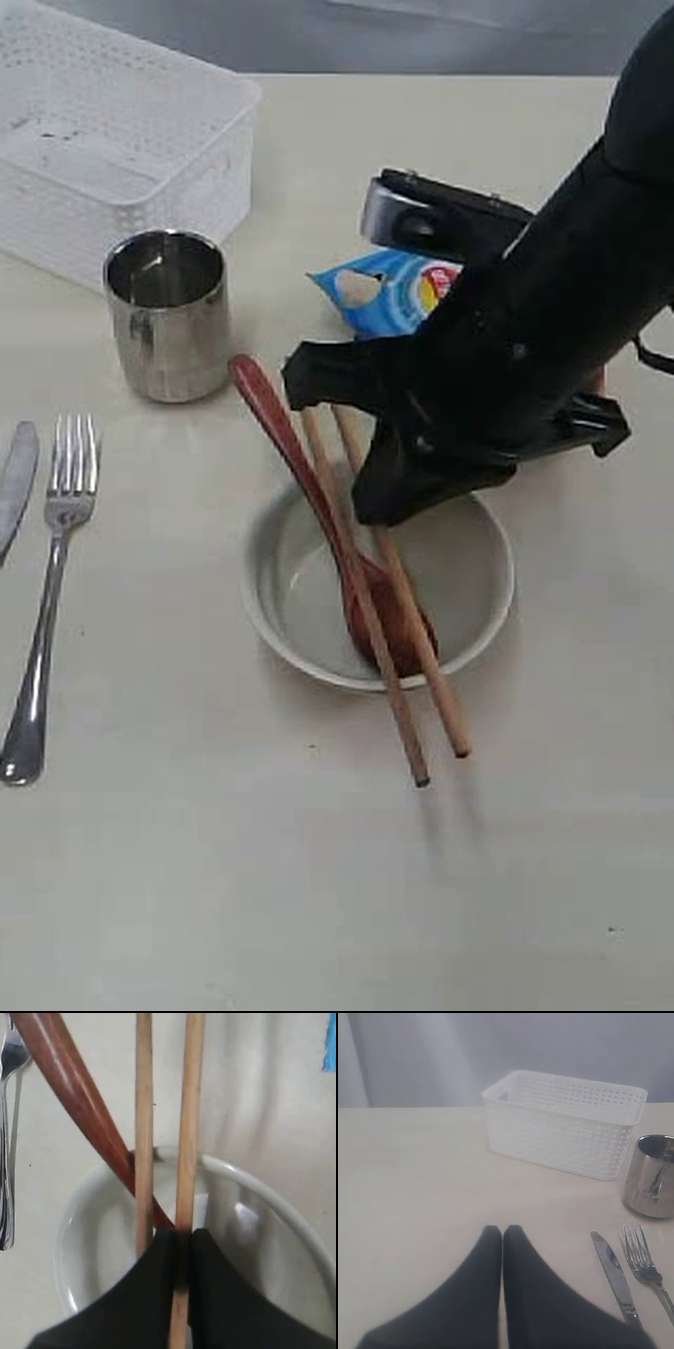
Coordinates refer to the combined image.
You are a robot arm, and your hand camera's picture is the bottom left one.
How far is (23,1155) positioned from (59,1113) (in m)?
0.046

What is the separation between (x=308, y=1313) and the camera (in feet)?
0.548

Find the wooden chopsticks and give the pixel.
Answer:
[192,1118]

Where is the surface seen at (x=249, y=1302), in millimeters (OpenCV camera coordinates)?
(17, 26, 74)

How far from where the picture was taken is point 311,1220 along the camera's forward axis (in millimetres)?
158

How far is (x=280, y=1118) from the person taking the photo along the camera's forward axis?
0.505 feet

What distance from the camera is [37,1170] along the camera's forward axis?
0.774ft

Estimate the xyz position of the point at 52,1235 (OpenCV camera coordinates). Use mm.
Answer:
(-81, 38, 244)

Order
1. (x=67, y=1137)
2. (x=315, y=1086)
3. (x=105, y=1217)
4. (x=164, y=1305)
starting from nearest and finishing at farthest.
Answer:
(x=164, y=1305), (x=315, y=1086), (x=105, y=1217), (x=67, y=1137)

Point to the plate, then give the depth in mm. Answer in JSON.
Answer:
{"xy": [285, 1254], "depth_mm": 165}

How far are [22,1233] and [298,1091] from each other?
0.212 meters

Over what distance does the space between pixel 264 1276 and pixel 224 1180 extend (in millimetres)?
51

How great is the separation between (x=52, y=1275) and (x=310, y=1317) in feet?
0.569

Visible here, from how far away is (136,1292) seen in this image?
0.254 feet

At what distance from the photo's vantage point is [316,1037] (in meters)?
0.140

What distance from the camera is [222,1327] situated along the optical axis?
0.204 ft

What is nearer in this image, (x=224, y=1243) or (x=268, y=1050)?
(x=268, y=1050)

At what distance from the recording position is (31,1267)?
0.864 feet

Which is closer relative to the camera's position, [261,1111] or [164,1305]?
[164,1305]
